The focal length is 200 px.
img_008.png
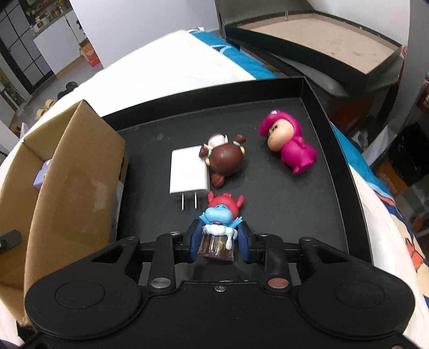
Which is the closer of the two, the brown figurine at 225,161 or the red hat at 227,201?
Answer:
The red hat
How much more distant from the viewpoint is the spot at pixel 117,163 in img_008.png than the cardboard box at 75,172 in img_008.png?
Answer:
About 0.05m
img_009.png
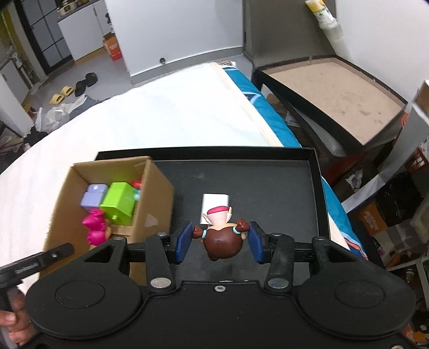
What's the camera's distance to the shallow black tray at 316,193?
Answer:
About 0.28m
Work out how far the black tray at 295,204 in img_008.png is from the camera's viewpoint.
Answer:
About 0.17m
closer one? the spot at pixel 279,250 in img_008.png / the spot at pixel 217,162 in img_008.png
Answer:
The spot at pixel 279,250 in img_008.png
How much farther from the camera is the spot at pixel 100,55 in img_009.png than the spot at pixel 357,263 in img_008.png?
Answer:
1.64m
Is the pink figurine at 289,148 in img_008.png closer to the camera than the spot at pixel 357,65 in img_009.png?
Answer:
Yes
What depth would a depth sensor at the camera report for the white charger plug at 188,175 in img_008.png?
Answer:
About 0.18m
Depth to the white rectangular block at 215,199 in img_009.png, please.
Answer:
About 0.28m
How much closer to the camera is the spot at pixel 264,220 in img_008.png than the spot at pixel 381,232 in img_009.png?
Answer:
0.33m
